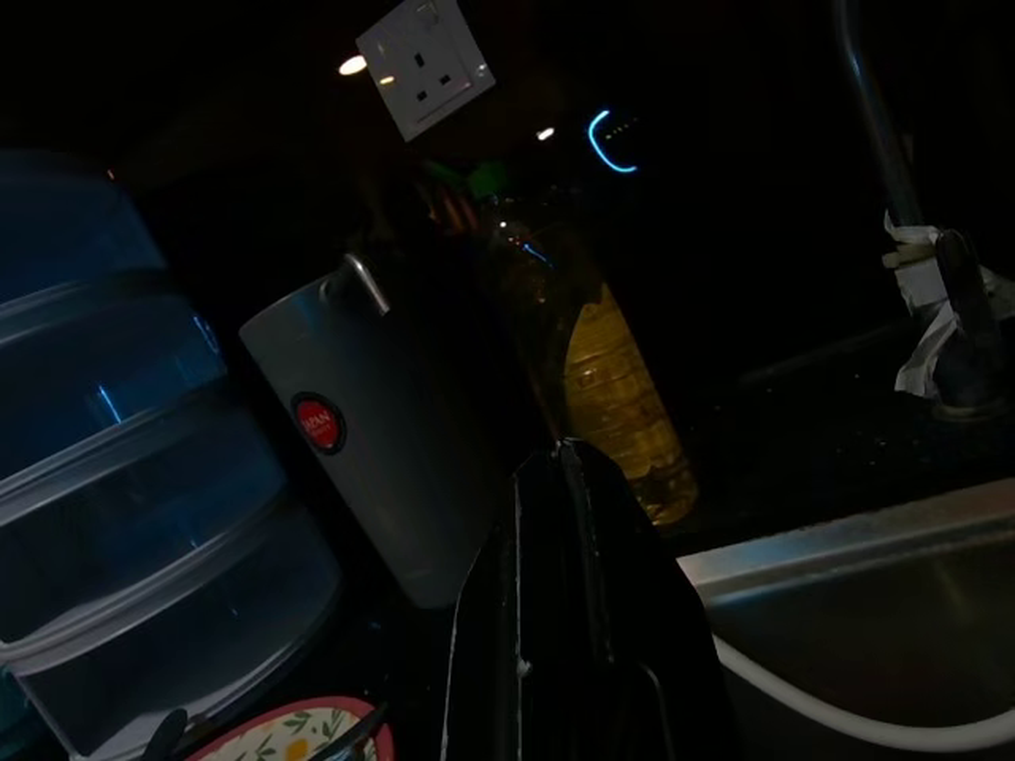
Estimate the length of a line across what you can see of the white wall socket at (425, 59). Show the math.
Actual span ≈ 8.2 cm
Edges: (376, 86), (471, 36)
Span in the image = sqrt((471 - 376)^2 + (86 - 36)^2) = 107 px
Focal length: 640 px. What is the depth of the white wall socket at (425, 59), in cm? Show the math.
Depth = focal length * actual span / span in the image = 640 * 8.2 / 107 = 49.0 cm
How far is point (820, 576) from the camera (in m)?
0.36
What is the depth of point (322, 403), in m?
0.43
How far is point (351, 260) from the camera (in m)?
0.32
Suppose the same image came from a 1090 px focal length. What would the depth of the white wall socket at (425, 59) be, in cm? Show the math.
Depth = focal length * actual span / span in the image = 1090 * 8.2 / 107 = 83.5 cm
